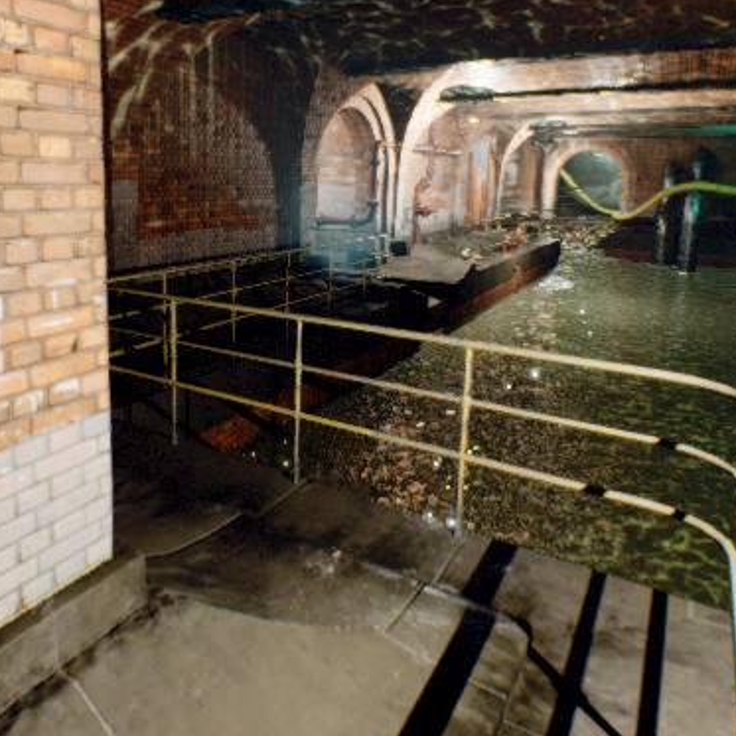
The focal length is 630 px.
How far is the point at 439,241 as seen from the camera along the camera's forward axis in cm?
2011

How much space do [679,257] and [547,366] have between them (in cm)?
779

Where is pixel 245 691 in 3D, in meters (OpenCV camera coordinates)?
(-0.52, 1.29, 2.74)

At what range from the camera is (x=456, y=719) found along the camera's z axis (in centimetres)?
293

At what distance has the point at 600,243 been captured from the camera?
3156 cm

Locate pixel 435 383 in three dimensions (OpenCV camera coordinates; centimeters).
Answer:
(152, 26, 1608)

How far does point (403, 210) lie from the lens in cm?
1789

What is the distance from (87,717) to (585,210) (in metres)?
44.9

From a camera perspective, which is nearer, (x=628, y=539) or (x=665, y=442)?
(x=665, y=442)

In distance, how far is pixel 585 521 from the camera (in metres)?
16.0

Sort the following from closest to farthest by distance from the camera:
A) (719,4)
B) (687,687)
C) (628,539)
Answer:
1. (687,687)
2. (719,4)
3. (628,539)

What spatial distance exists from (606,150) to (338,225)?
808 inches

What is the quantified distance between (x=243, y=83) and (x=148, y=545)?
9125 mm

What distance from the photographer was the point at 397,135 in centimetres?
1611

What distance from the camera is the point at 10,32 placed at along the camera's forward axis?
5.86ft

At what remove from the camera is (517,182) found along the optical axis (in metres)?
34.5

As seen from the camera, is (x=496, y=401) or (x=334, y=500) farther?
(x=496, y=401)

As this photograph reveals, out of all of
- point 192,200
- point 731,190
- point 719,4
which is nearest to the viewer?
point 719,4

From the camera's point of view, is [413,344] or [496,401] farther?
[496,401]

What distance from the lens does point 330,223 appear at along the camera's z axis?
16.4 metres

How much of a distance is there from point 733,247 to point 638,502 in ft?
97.9

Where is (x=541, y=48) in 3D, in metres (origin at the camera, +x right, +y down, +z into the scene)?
(2.72, -5.12, 9.92)

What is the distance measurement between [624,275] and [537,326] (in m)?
8.34
